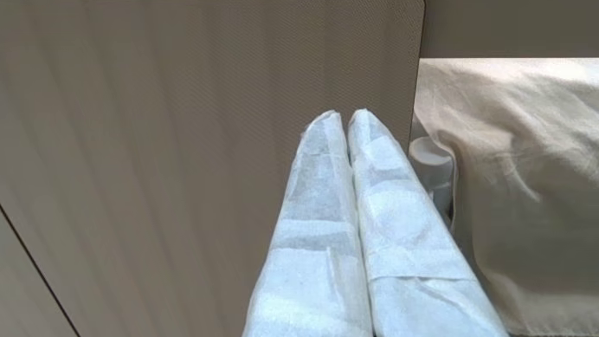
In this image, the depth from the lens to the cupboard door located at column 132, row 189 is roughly 22 inches.
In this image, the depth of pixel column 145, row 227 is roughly 23 inches.
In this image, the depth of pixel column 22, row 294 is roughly 28 inches.
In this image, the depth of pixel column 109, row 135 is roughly 20 inches.
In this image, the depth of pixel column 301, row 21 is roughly 16 inches.
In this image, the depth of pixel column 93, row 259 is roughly 25 inches.
